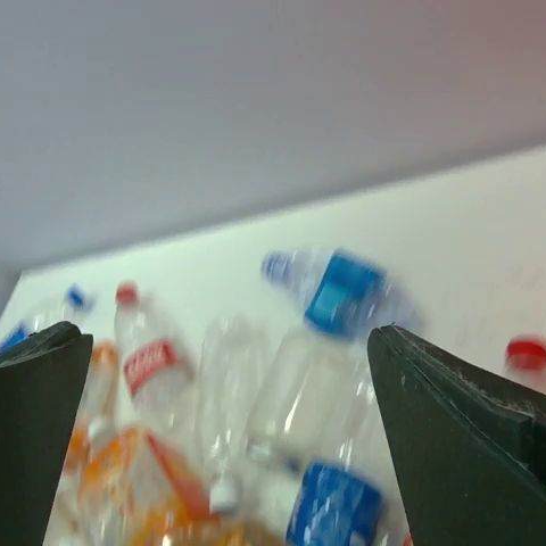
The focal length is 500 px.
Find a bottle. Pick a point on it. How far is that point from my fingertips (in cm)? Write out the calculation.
Where the fingertips would meet: at (227, 333), depth ≈ 14.9 cm
Bottle: at (346, 295), depth ≈ 53.3 cm
Ahead = object depth − fingertip depth = 53.3 − 14.9 = 38.4 cm
Right of the fingertips ≈ 12.0 cm
Down from the fingertips ≈ 0.6 cm
Distance = √(ahead² + right² + down²) = √(38.4² + 12.0² + 0.6²) = 40.2 cm
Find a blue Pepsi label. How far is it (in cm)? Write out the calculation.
Pixel: (336, 512)
Edge pixels: (297, 501), (376, 522)
Span in the image = √((376 − 297)² + (522 − 501)²) = 82 px
Actual span ≈ 6.2 cm
Depth = focal length × actual span ÷ span in the image = 500 × 6.2 ÷ 82 = 37.8 cm
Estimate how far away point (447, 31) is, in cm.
48.9
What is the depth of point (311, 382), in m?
0.523
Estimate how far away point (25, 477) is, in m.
0.106
